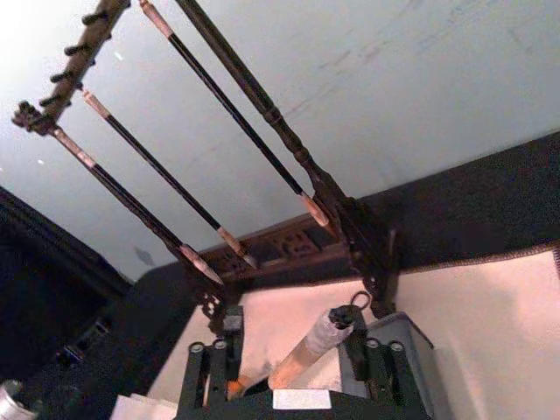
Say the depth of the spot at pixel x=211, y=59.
43.6 centimetres from the camera.

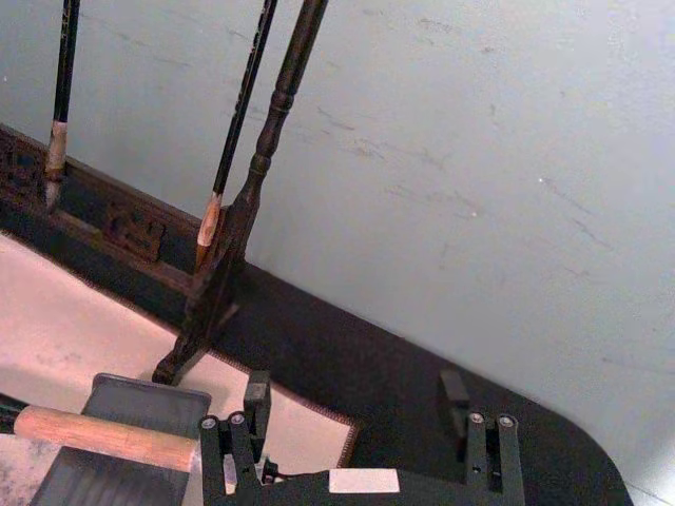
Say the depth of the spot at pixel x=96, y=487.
17.7 centimetres from the camera.

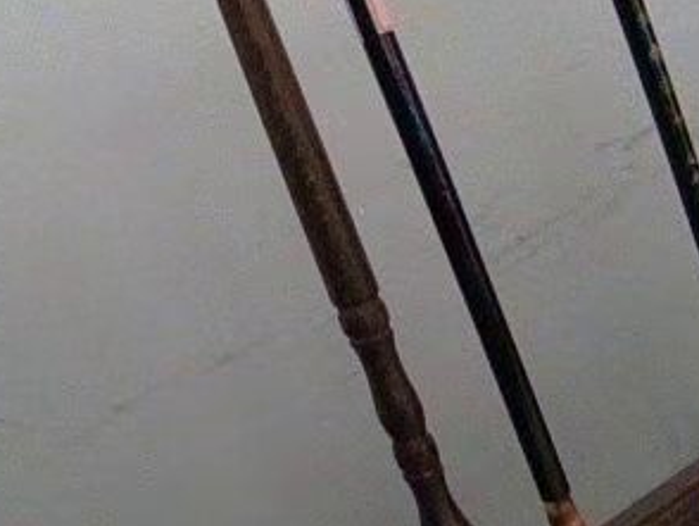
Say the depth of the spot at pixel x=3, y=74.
34.2 centimetres from the camera.

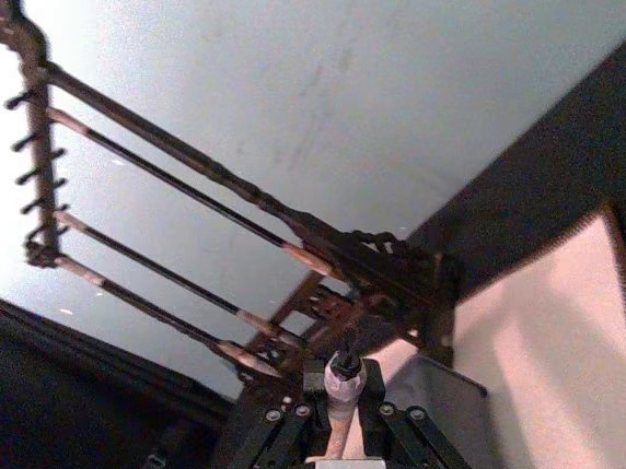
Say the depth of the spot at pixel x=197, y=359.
100.3 centimetres from the camera.

